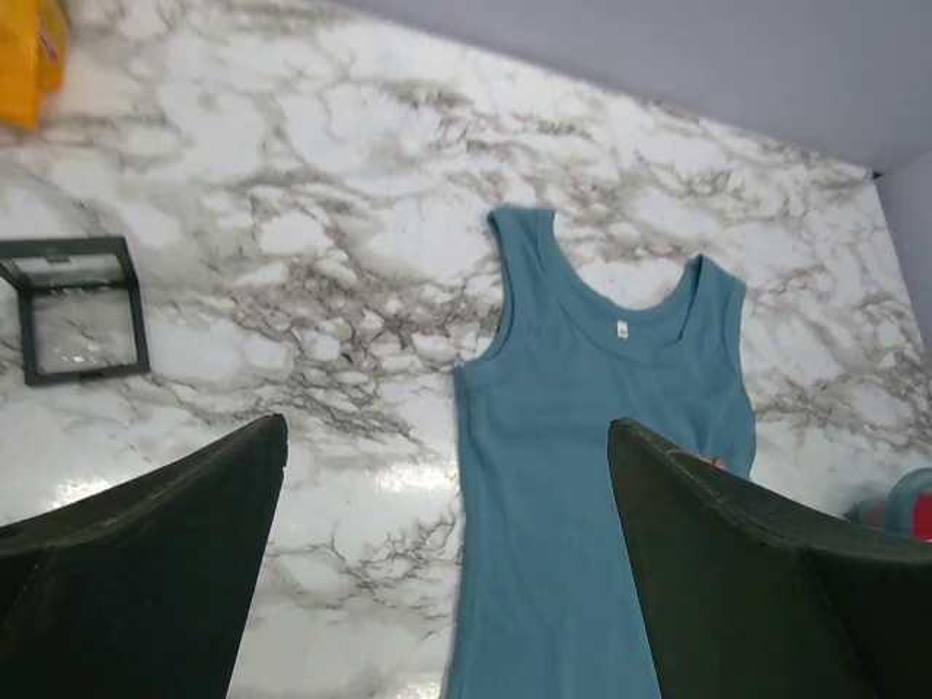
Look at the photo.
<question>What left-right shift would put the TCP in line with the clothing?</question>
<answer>right by 7.1 cm</answer>
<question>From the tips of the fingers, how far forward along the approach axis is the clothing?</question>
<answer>approximately 4.4 cm</answer>
